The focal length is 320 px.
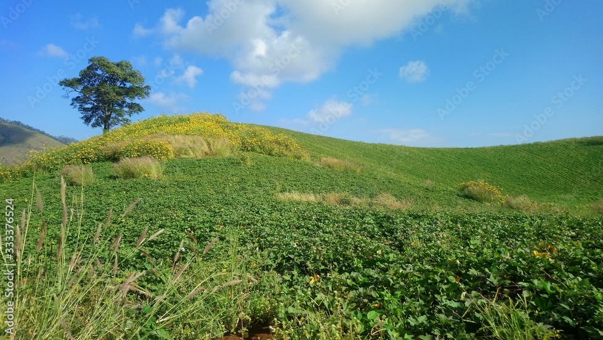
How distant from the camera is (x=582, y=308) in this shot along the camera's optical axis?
7.32ft

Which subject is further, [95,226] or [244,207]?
[244,207]

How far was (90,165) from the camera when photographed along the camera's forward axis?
13508mm

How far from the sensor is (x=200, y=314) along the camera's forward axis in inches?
97.7

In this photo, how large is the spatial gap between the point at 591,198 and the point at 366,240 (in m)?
26.6

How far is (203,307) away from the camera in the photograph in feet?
8.73

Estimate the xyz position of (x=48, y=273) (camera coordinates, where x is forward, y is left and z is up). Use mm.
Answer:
(2531, 1993, -815)

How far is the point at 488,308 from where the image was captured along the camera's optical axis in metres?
2.44

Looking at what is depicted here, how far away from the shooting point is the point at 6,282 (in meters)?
2.22

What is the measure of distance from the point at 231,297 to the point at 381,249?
214 cm

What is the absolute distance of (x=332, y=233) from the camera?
5.41 m

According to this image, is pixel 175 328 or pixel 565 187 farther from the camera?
pixel 565 187

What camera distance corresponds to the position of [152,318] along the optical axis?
7.64ft

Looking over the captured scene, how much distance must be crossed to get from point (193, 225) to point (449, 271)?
4.48 m

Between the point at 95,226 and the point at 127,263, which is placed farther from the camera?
the point at 95,226

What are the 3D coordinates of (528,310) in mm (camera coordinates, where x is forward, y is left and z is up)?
(2376, -1703, -1050)

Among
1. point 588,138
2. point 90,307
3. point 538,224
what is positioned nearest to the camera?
point 90,307

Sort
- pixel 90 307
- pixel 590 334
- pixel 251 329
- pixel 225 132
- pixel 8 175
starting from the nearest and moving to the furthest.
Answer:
pixel 590 334 < pixel 90 307 < pixel 251 329 < pixel 8 175 < pixel 225 132

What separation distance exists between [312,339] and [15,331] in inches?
71.9

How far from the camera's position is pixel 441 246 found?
4186mm

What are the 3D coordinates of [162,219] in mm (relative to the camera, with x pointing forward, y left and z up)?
(6433, 2798, -1000)

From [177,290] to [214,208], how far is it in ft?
15.4

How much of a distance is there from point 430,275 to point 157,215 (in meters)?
5.67
